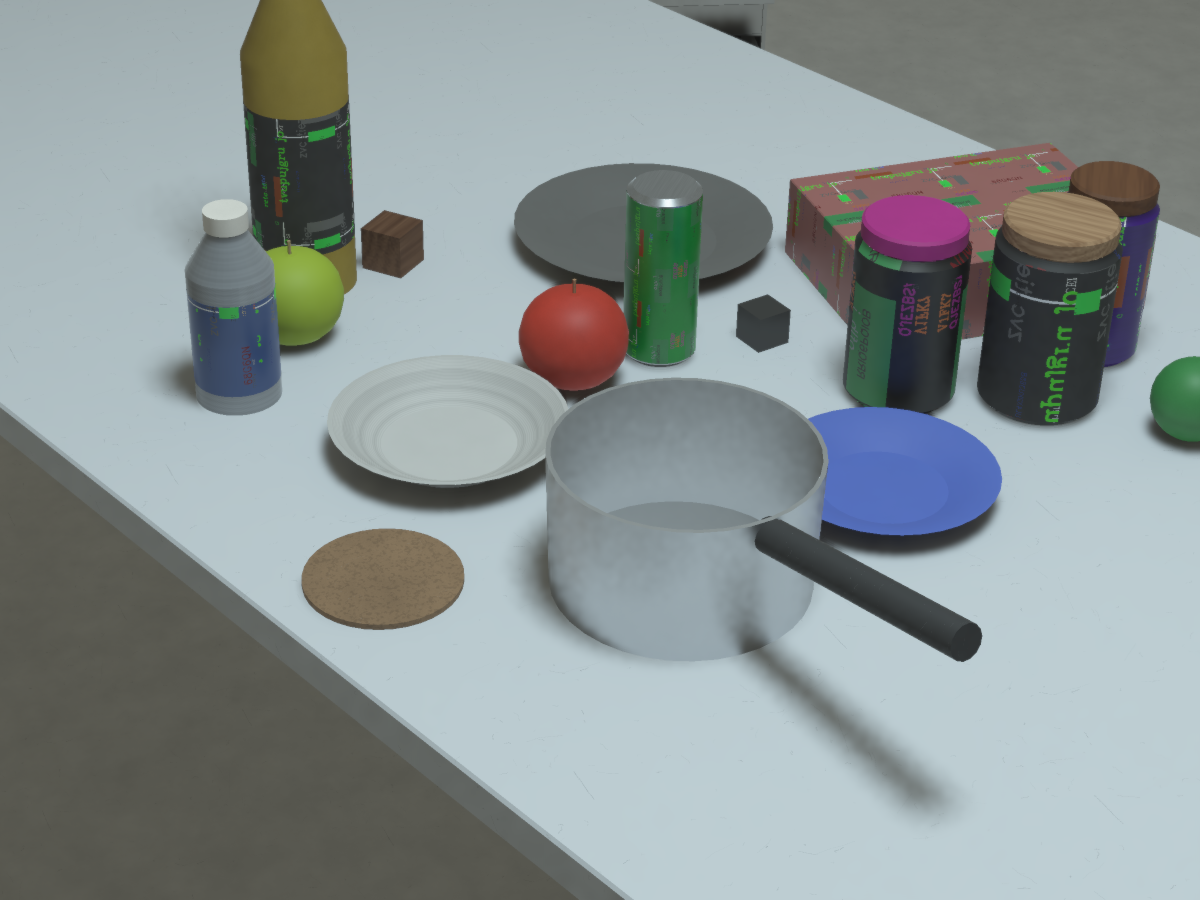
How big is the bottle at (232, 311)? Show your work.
Real span ≈ 15.0 cm
Opposite edges: (223, 199), (241, 414)
Span in pixels = sqrt((241 - 223)^2 + (414 - 199)^2) = 216 px
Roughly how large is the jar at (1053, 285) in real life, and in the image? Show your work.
Real span ≈ 15.9 cm
Opposite edges: (1036, 424), (1065, 193)
Span in pixels = sqrt((1065 - 1036)^2 + (424 - 193)^2) = 233 px
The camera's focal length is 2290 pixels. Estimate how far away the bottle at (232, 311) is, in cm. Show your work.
Depth = focal length * real span / span in pixels = 2290 * 15.0 / 216 = 159.0 cm
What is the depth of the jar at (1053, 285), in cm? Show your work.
Depth = focal length * real span / span in pixels = 2290 * 15.9 / 233 = 156.3 cm
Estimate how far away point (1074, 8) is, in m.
4.301
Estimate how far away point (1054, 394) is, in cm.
156.3
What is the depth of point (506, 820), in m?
1.258
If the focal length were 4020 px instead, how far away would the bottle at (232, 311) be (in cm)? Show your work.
Depth = focal length * real span / span in pixels = 4020 * 15.0 / 216 = 279.2 cm
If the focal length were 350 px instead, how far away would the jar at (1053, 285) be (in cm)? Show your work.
Depth = focal length * real span / span in pixels = 350 * 15.9 / 233 = 23.9 cm
